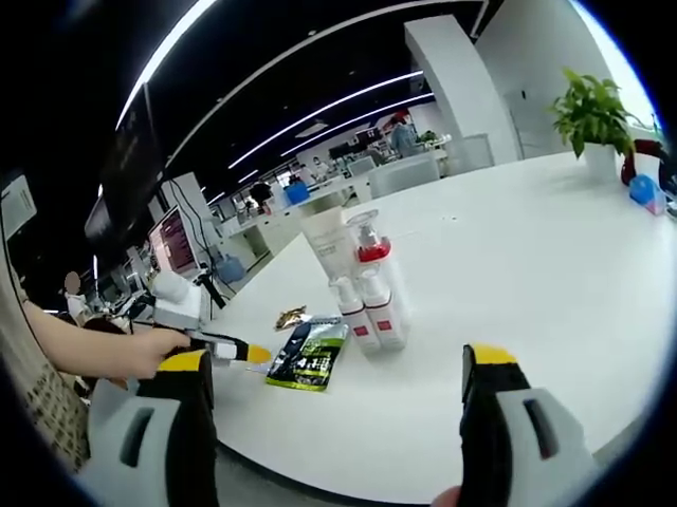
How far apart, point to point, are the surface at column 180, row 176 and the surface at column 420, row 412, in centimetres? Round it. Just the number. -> 541
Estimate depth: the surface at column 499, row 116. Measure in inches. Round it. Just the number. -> 67
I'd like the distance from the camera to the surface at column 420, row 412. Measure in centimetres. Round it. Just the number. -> 17
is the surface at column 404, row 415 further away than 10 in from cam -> No
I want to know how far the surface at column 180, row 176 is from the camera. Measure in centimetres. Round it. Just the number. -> 383
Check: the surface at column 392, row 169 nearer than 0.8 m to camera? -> No
